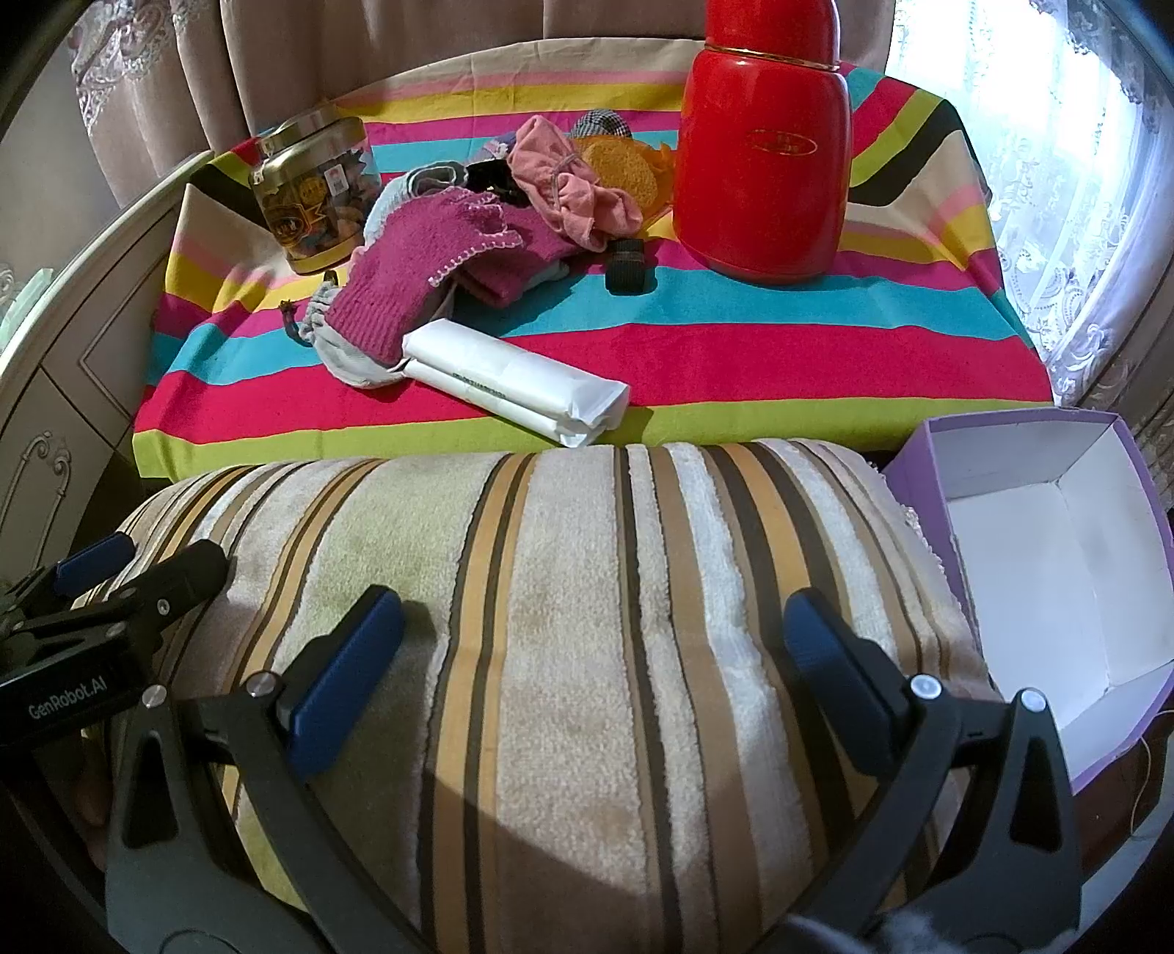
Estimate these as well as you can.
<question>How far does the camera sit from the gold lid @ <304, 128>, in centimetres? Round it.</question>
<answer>Its depth is about 28 centimetres.</answer>
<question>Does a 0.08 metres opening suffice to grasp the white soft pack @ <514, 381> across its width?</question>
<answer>Yes</answer>
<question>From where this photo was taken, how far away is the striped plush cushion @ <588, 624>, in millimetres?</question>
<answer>The camera is 107 millimetres from the striped plush cushion @ <588, 624>.</answer>
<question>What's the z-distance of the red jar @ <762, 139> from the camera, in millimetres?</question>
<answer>Somewhere near 210 millimetres.</answer>
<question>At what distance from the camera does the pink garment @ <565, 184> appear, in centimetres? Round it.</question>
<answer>27 centimetres or so.</answer>
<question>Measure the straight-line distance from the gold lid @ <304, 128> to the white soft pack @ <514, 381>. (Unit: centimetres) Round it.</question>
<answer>My estimate is 38 centimetres.</answer>
